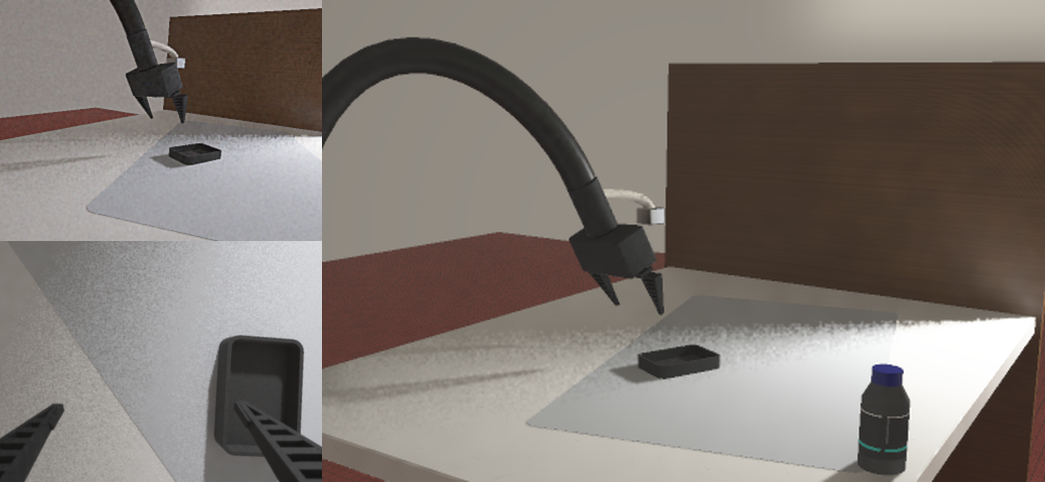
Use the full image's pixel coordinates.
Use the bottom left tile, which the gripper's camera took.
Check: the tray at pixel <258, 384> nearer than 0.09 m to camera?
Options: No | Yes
No
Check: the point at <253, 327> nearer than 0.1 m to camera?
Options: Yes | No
No
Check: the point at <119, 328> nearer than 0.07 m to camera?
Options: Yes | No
No
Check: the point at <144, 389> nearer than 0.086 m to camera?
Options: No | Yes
No
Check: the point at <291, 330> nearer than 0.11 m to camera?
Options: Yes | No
No
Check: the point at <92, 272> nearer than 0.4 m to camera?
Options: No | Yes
Yes
